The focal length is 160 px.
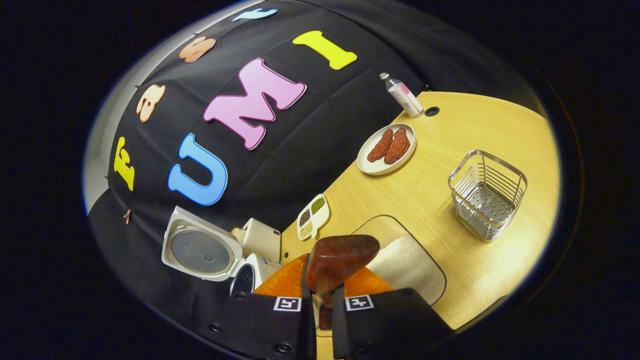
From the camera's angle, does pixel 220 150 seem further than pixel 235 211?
No

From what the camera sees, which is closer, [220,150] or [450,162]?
[450,162]

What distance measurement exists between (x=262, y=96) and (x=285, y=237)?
67.0cm

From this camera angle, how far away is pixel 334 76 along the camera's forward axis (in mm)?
535

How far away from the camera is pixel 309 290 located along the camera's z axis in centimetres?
7.9

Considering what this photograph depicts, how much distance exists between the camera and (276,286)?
0.080 metres

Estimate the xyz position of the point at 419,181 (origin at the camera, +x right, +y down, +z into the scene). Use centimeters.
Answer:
(22.0, -0.6, 31.2)

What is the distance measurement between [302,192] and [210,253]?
0.487 metres

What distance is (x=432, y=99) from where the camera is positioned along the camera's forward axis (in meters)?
0.403

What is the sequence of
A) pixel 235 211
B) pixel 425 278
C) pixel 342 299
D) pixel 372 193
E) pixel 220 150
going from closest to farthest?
pixel 342 299, pixel 425 278, pixel 372 193, pixel 220 150, pixel 235 211

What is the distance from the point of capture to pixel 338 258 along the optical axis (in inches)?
2.59

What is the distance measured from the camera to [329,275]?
71 mm

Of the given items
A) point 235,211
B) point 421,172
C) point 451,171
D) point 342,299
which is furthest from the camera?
point 235,211

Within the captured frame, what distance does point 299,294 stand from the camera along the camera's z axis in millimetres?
73

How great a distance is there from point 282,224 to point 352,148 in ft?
1.752

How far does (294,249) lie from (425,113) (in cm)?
70.9

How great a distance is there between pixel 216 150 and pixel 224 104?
0.735 feet

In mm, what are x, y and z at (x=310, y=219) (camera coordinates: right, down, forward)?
(-38, 144, 563)

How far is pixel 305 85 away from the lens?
0.531 metres

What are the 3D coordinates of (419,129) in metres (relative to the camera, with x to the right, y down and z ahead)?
(0.296, -0.186, 0.395)

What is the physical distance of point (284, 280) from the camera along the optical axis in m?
0.089

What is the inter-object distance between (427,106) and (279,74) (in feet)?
1.907

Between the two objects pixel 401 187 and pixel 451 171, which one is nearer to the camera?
pixel 451 171
